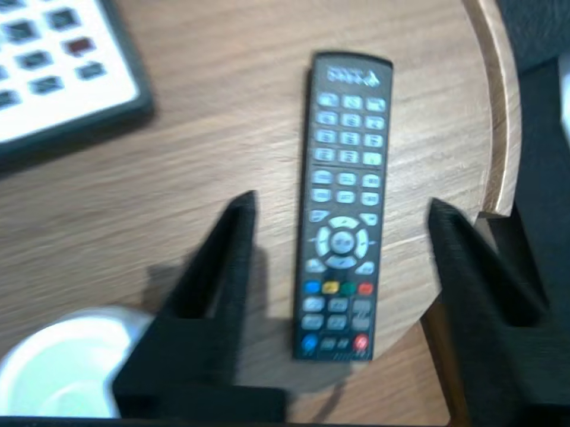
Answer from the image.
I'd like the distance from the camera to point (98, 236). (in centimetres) 25.7
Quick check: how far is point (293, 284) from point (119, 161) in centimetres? 13.9
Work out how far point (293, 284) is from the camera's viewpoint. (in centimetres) 26.1
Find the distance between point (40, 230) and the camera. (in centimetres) 25.6
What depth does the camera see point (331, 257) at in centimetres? 24.4
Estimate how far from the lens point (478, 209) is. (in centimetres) 26.5
